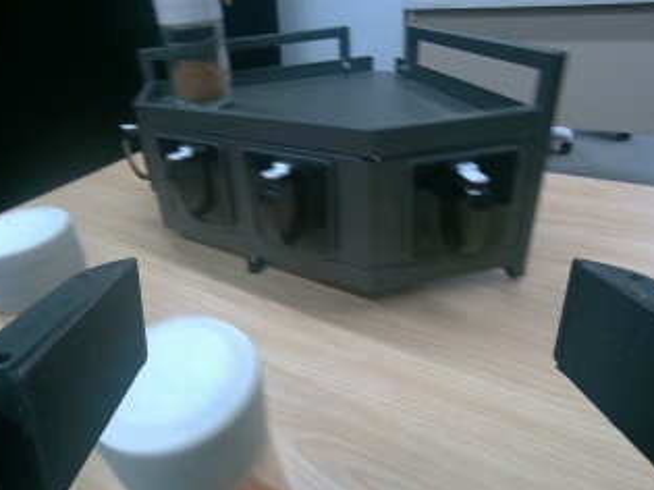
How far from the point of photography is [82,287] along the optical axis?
0.081m

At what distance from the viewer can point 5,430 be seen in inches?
2.32

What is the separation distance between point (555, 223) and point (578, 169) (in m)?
1.755

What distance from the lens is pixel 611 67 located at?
51.70 inches

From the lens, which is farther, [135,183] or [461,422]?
[135,183]

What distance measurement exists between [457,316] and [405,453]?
0.128 meters

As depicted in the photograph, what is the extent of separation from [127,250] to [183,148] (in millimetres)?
166

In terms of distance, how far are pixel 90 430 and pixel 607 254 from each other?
1.466ft

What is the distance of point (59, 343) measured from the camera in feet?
0.216

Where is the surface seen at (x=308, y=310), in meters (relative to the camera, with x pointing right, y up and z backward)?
(-0.016, -0.055, -0.377)

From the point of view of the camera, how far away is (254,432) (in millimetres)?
140

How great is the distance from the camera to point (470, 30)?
147.5 centimetres

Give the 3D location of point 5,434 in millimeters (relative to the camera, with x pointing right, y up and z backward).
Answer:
(-44, -26, -59)

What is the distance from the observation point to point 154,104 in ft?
1.291

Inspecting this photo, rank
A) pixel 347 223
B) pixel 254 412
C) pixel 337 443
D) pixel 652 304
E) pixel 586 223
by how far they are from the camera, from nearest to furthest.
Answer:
pixel 652 304, pixel 254 412, pixel 337 443, pixel 347 223, pixel 586 223

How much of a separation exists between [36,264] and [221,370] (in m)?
0.139

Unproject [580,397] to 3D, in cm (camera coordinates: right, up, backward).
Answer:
(15.7, -9.5, -28.5)

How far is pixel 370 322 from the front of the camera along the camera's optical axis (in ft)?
1.174

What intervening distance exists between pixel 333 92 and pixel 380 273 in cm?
22.4

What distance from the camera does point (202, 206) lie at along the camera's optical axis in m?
0.406

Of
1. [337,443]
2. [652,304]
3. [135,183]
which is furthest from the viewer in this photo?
[135,183]

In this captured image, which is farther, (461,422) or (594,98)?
(594,98)

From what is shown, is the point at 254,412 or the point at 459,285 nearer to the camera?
the point at 254,412
